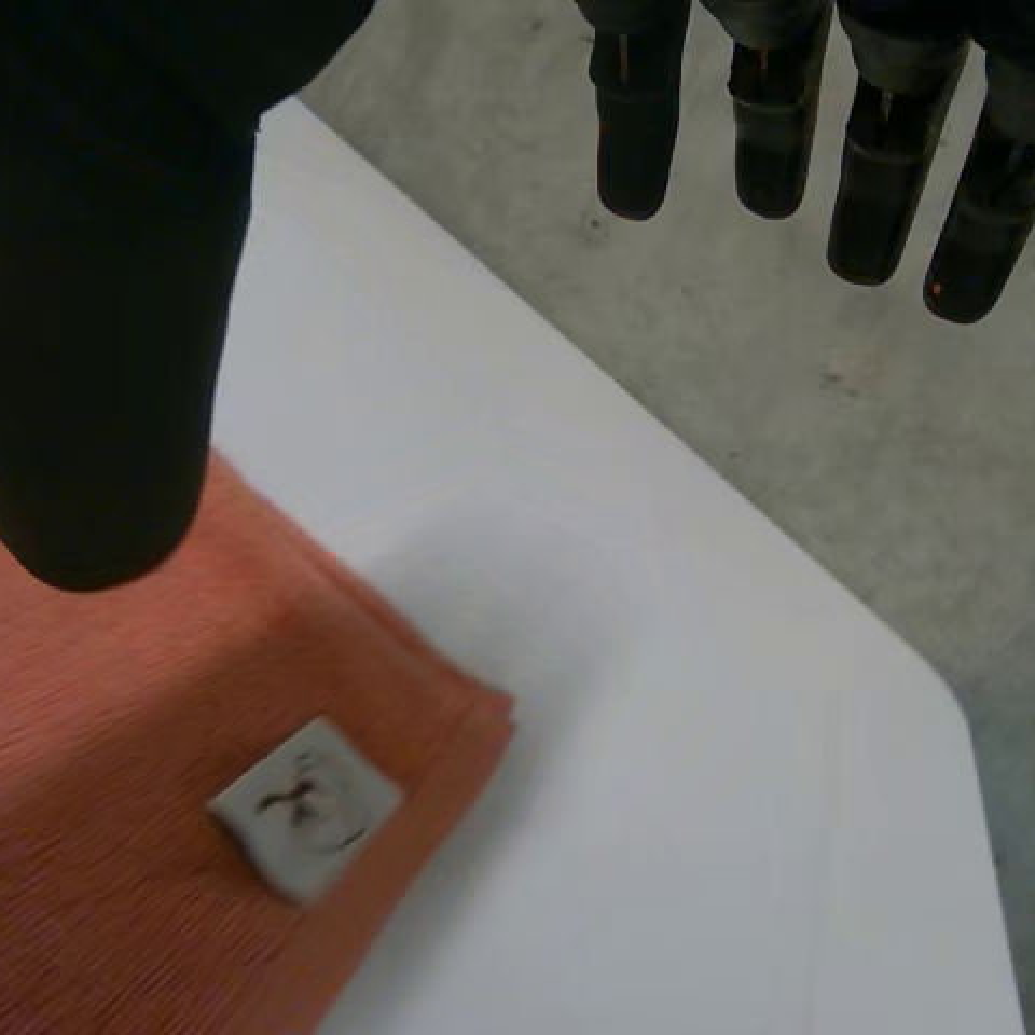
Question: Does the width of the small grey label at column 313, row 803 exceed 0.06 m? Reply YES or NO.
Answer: NO

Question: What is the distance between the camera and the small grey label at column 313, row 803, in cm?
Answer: 23.1 cm

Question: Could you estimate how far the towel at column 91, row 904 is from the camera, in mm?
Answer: 182 mm

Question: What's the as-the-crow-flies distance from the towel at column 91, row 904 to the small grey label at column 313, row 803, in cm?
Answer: 5.8 cm

